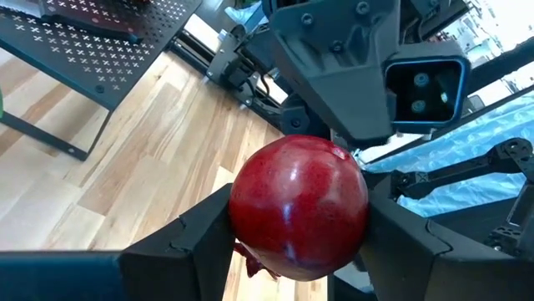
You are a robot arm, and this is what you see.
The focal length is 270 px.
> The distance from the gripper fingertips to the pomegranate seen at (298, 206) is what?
3.2 cm.
